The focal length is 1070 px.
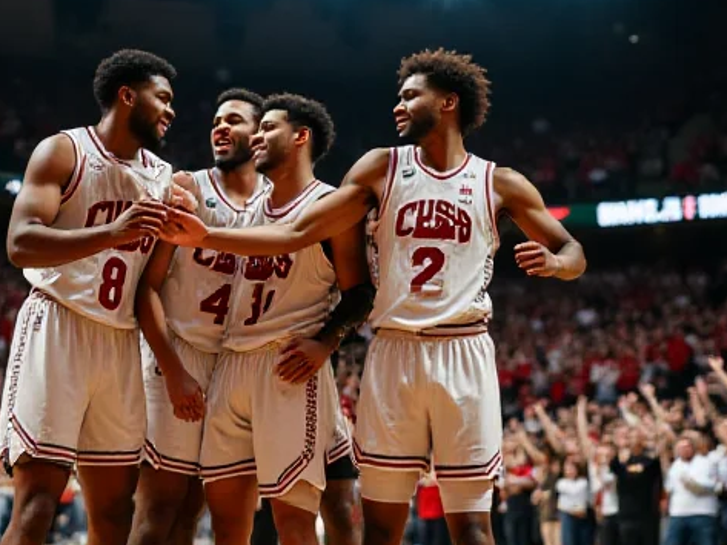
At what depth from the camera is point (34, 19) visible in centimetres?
2550

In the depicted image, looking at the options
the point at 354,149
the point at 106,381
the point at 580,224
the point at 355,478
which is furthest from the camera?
the point at 354,149

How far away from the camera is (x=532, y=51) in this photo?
2753 centimetres

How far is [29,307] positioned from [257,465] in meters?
1.04

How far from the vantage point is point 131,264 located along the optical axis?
3949 millimetres

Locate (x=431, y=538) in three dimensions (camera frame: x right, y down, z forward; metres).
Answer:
(0.94, 3.69, 14.82)

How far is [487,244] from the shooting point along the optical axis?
420cm

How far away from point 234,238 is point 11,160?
20.5 meters

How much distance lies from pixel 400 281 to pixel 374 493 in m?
0.81

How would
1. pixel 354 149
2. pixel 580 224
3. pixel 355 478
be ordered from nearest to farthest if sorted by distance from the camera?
pixel 355 478 → pixel 580 224 → pixel 354 149

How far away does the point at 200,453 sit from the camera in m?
4.16

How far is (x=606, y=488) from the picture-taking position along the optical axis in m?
11.7

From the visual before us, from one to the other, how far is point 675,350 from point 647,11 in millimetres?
9832

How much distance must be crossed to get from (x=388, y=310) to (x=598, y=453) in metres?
8.53

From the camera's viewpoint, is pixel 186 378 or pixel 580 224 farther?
pixel 580 224

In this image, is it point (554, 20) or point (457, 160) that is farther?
point (554, 20)

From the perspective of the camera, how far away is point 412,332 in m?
4.05

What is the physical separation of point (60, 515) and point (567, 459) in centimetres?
887

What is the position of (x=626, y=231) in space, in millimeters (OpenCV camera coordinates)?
(5415, -844, 22752)

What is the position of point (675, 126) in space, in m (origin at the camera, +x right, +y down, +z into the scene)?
(6.99, -3.27, 24.95)

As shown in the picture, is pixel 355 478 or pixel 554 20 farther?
pixel 554 20

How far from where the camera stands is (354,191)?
418cm

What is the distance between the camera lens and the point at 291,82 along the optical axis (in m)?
27.8
